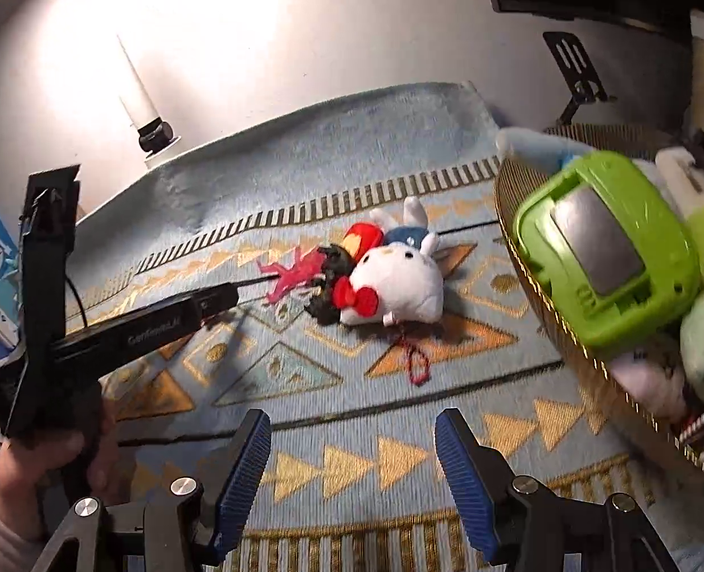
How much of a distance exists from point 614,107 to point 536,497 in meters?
0.48

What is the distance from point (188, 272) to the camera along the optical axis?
0.945 feet

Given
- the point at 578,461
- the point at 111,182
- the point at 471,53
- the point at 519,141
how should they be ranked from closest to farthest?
the point at 578,461 < the point at 519,141 < the point at 471,53 < the point at 111,182

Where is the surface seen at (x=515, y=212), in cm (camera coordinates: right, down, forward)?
(7.1, -3.3, 13.9)

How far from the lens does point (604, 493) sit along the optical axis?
10.4 cm

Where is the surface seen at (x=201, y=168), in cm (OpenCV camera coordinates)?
(-14.4, -11.7, 30.8)

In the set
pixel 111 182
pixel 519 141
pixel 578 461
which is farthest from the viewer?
pixel 111 182

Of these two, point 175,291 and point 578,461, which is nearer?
point 578,461

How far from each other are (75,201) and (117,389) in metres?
0.17

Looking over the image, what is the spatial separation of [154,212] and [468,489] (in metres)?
0.37

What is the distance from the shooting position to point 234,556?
0.13 m

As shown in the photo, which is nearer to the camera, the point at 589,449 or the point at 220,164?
the point at 589,449

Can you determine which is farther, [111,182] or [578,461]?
[111,182]

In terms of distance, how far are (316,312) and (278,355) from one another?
37 millimetres

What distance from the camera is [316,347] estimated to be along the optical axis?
0.21m

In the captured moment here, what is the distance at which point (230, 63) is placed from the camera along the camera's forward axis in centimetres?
30.8

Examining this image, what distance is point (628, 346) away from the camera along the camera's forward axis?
89 millimetres

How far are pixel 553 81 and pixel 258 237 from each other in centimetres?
37.5

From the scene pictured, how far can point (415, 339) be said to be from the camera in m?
0.20

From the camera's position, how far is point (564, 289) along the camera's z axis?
0.10 m

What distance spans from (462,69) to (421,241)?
0.25m

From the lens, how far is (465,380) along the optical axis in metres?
0.17

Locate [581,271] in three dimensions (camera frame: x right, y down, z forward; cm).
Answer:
(7.7, -0.7, 10.0)
